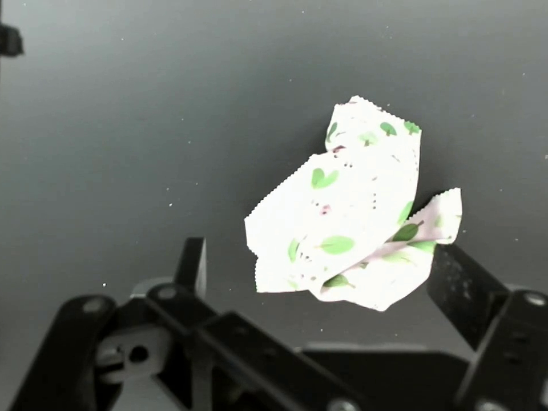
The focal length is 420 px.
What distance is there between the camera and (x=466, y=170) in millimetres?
304

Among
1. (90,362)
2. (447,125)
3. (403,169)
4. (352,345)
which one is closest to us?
(90,362)

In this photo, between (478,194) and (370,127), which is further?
(478,194)

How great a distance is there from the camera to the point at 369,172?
10.18 inches

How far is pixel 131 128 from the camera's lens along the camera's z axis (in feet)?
1.028

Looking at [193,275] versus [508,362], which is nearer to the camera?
[508,362]

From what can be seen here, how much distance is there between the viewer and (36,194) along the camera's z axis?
13.27 inches

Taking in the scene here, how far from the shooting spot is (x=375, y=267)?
0.865 feet

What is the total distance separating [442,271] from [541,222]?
201mm

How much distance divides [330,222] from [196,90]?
0.138 m

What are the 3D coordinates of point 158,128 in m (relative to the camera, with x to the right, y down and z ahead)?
(-0.087, -0.059, 0.312)

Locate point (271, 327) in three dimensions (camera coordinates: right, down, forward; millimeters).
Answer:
(-3, 104, 355)

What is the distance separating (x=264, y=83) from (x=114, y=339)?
0.753 ft

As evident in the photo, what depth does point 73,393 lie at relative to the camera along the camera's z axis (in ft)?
0.252

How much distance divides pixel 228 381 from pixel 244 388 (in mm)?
18

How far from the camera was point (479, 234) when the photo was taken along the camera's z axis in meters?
0.317

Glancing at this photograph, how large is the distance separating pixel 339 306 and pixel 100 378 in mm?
265

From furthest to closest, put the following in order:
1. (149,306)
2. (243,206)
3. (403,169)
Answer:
(243,206) > (403,169) > (149,306)

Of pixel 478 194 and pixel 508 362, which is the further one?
pixel 478 194

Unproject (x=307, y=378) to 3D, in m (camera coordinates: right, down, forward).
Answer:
(0.006, 0.031, 0.076)

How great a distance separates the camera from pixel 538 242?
12.45 inches

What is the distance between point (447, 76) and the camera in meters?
0.286

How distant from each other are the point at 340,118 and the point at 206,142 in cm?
10.0
